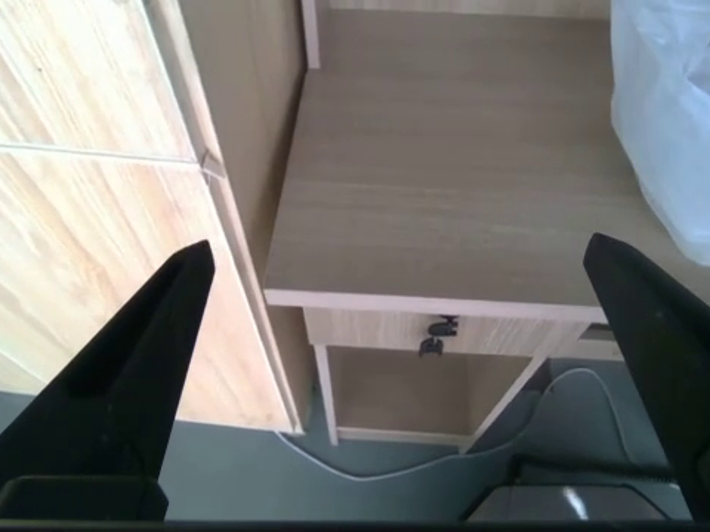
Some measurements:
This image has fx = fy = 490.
the surface at <506, 139> depth: 55.7 cm
farther from viewpoint the surface at <61, 40> vs the surface at <650, 22>: the surface at <650, 22>
more distant: the surface at <406, 470> or the surface at <123, 189>: the surface at <406, 470>
the surface at <685, 266> camera distance: 46.2 cm
the surface at <478, 62> depth from viewpoint: 63.8 cm
est. distance the surface at <478, 62> to the surface at <685, 266>: 34.9 cm
